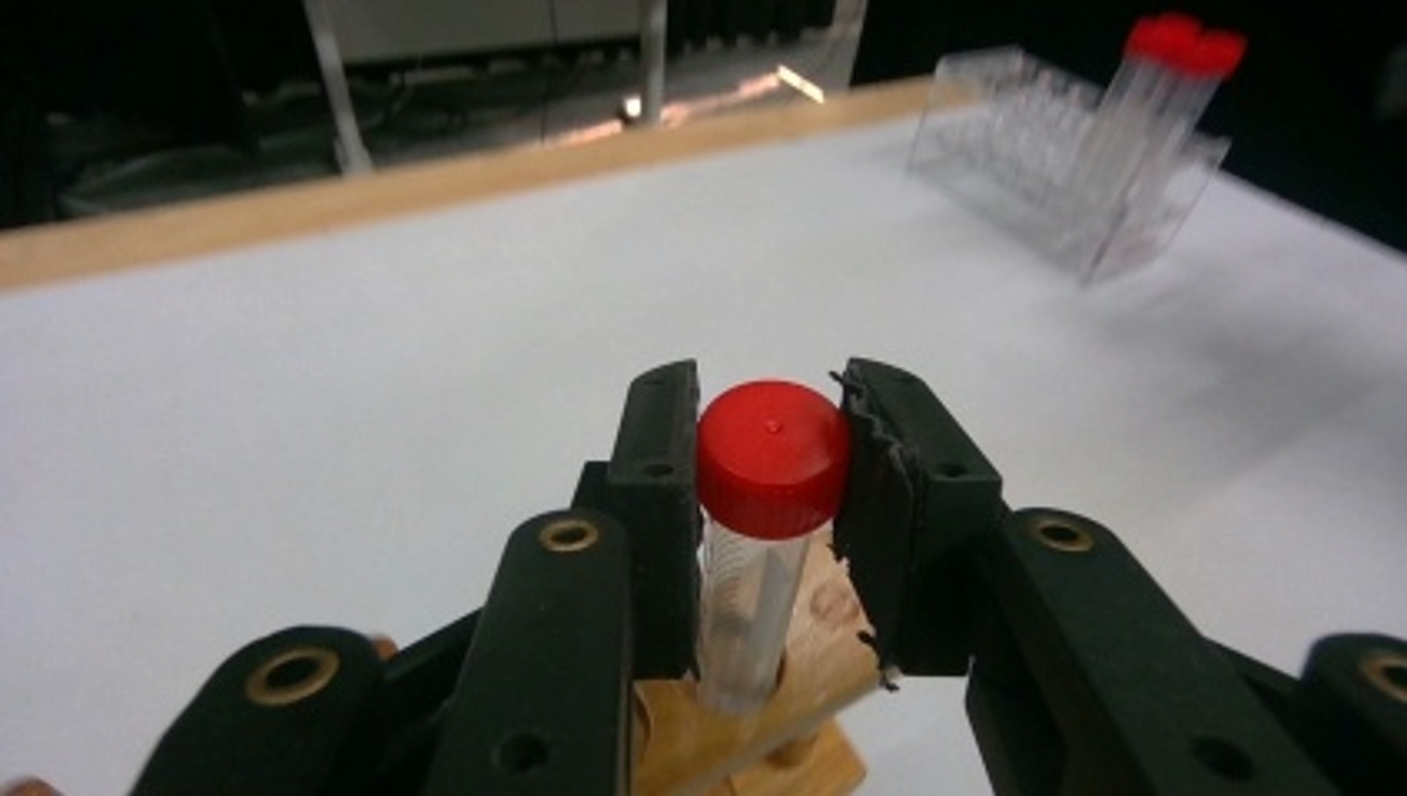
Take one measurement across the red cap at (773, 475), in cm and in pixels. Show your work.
Physical span ≈ 2.0 cm
Endpoints: (773, 383), (773, 538)
Span in pixels = 538 - 383 = 155 px
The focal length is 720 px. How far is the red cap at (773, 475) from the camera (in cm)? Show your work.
Depth = focal length × physical span / span in pixels = 720 × 2.0 / 155 = 9.3 cm
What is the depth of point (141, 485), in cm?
26.2
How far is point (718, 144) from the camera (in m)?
0.554
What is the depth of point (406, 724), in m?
0.062
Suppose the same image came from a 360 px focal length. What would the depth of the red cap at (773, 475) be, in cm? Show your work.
Depth = focal length × physical span / span in pixels = 360 × 2.0 / 155 = 4.6 cm
